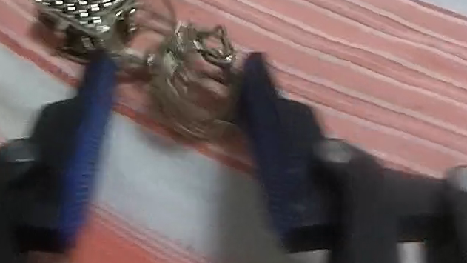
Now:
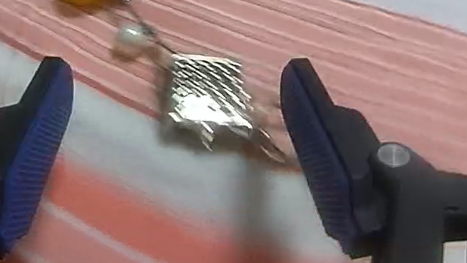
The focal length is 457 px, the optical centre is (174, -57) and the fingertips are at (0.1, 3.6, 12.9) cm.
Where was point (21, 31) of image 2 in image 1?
out of view
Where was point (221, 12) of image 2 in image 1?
out of view
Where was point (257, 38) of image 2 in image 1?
[263, 26]
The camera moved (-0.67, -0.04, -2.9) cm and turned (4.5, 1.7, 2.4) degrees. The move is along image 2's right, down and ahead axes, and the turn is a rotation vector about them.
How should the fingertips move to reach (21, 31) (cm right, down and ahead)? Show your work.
Match in image 1: out of view, so can't triangulate
Depth ≈ 16.8 cm
Right of the camera ≈ -6.0 cm
Down from the camera ≈ 3.4 cm
From the fingertips = (right, down, depth) − fingertips = (-6.0, 3.4, 16.8) − (0.1, 3.6, 12.9) = (-6.1, -0.2, 3.9) cm
Between the fingers? no
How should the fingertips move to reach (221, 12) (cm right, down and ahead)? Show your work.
Match in image 1: out of view, so can't triangulate
Depth ≈ 17.6 cm
Right of the camera = (x − centre x) × depth / focal length = (221 − 174) × 17.6 / 457 = 1.8 cm
Down from the camera = (y − centre y) × depth / focal length = (12 − (-57)) × 17.6 / 457 = 2.7 cm
From the fingertips = (right, down, depth) − fingertips = (1.8, 2.7, 17.6) − (0.1, 3.6, 12.9) = (1.7, -0.9, 4.7) cm
Between the fingers? no
